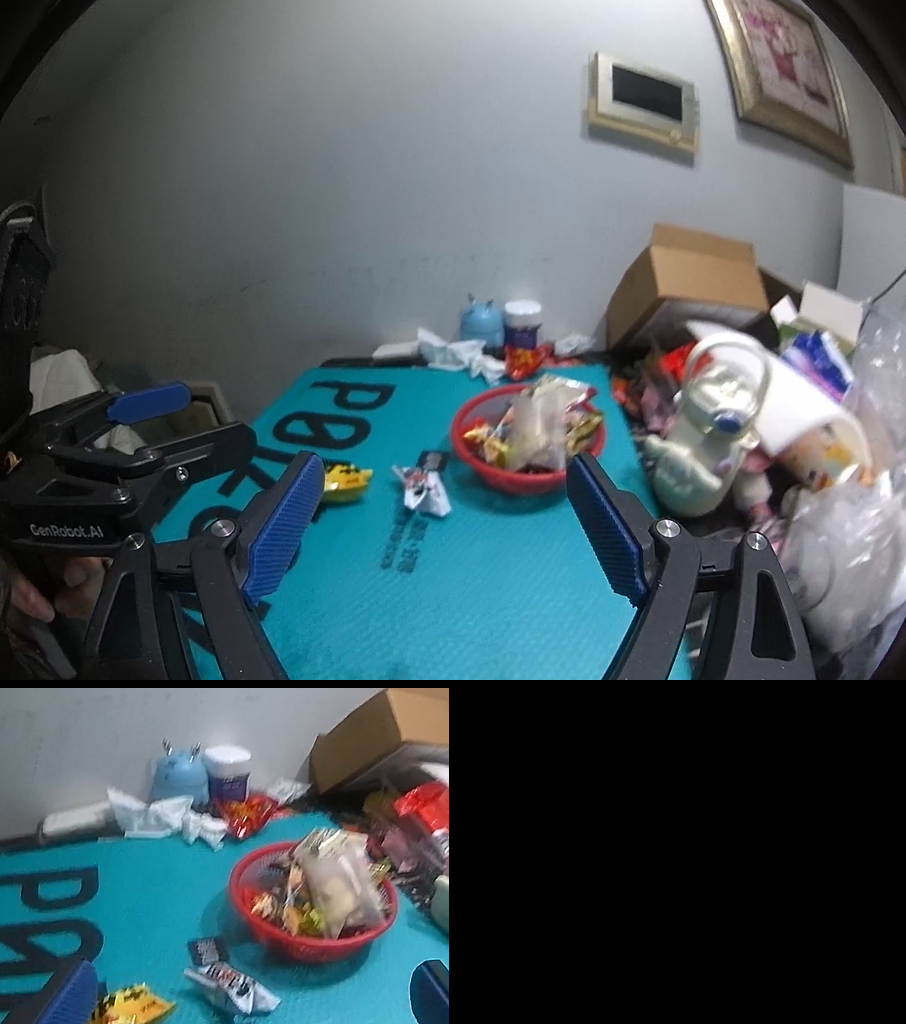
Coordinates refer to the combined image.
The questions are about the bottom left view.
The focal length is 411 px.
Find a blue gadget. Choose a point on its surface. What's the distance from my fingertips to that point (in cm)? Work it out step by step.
Where the fingertips would meet: at (248, 953), depth ≈ 13.1 cm
Blue gadget: at (176, 779), depth ≈ 59.4 cm
Forward = object depth - fingertip depth = 59.4 - 13.1 = 46.3 cm
Right of the fingertips ≈ -10.8 cm
Down from the fingertips ≈ -13.4 cm
Distance = √(forward² + right² + down²) = √(46.3² + (-10.8)² + (-13.4)²) = 49.4 cm
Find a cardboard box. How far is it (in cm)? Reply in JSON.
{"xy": [412, 728], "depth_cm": 54.1}
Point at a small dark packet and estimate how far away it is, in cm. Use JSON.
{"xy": [207, 949], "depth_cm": 41.7}
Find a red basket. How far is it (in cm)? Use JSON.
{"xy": [369, 937], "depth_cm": 36.2}
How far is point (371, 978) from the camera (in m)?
0.390
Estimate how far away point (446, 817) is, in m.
0.552
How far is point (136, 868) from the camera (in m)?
0.526
